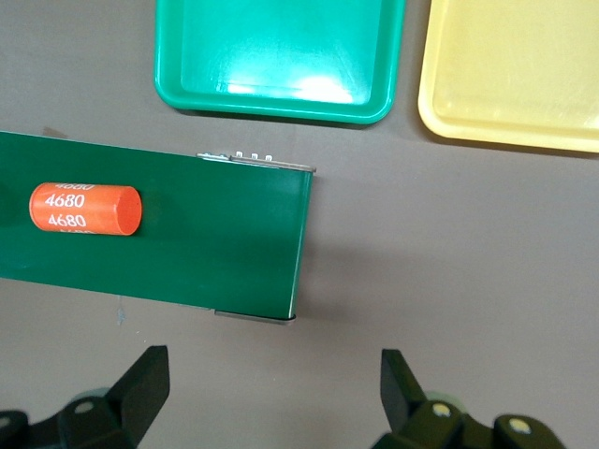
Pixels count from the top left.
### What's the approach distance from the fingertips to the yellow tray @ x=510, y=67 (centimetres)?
24.0

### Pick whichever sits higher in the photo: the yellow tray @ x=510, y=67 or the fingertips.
the yellow tray @ x=510, y=67

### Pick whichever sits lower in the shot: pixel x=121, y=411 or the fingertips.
pixel x=121, y=411

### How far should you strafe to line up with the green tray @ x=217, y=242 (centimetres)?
7.0 left

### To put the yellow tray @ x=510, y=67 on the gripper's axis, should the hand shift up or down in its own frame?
up

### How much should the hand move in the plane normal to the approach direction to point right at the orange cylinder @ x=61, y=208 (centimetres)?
20.1 left, 5.7 up

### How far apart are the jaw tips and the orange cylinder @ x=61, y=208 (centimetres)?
26.6

